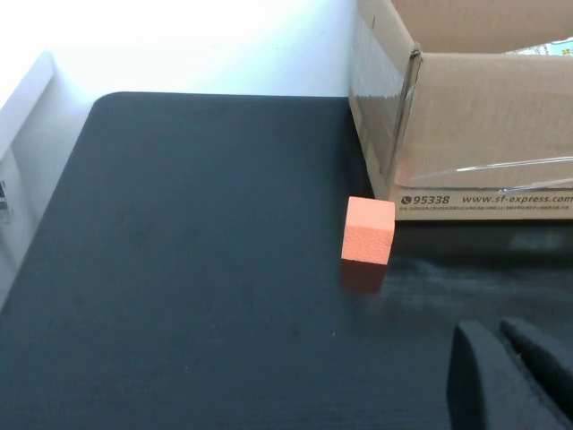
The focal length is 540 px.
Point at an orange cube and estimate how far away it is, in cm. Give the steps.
Pixel: (371, 219)
Edge pixels: (361, 291), (373, 199)
Span in the image = sqrt((373 - 361)**2 + (291 - 199)**2) = 93 px
Physical span ~ 7.4 cm
Depth = focal length * physical span / span in the image = 540 * 7.4 / 93 = 43.0 cm
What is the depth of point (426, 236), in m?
0.454
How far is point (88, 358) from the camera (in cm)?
35.3
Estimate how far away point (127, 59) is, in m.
0.617
